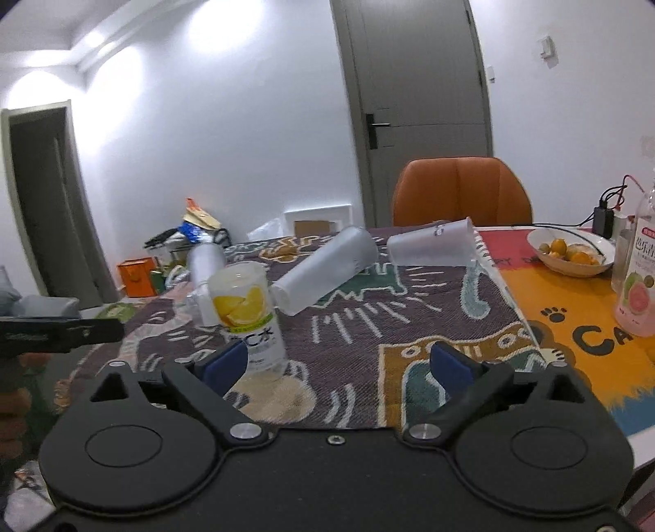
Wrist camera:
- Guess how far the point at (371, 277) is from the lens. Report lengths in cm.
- That's 50.6 cm.
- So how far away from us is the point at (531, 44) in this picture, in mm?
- Roughly 781 mm.
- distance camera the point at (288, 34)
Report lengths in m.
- Roughly 1.474 m.
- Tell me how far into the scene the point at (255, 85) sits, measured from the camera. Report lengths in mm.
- Its depth is about 1647 mm.
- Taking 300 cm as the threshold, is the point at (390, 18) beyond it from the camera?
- no
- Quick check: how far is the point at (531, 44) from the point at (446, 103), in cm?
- Looks like 76.6 cm.
